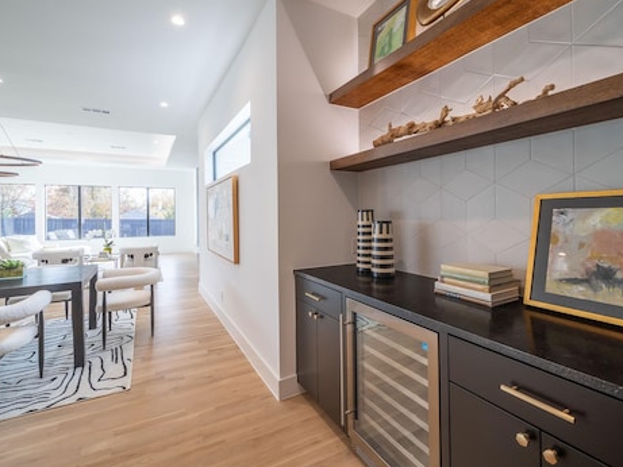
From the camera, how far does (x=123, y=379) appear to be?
7.98 feet

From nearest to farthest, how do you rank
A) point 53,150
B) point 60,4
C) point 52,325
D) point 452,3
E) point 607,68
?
1. point 607,68
2. point 452,3
3. point 60,4
4. point 52,325
5. point 53,150

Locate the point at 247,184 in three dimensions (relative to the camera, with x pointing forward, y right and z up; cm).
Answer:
(260, -55, 43)

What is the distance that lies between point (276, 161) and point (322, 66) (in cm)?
81

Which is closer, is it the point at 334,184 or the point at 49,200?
the point at 334,184

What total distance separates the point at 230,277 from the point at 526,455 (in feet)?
9.05

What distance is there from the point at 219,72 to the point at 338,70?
1.57 m

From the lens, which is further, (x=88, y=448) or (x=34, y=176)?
(x=34, y=176)

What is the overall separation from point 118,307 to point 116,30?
248 centimetres

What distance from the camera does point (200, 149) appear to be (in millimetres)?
4699

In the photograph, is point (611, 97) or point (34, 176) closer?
point (611, 97)

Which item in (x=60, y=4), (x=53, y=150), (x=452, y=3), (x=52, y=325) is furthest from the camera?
(x=53, y=150)

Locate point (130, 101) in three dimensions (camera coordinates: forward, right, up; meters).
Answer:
(3.99, -2.45, 1.79)

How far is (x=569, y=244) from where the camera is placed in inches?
47.0

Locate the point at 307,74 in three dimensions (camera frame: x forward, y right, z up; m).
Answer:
(2.11, -0.03, 1.13)

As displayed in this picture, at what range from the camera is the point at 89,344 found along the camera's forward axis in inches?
119

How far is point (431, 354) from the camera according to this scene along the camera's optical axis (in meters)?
1.18

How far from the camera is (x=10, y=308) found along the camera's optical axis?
76.9 inches

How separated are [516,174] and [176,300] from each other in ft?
15.1

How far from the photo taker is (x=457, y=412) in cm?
111

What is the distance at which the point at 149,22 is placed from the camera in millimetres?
2315

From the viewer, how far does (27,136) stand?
623 centimetres

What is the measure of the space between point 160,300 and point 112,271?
4.52 feet
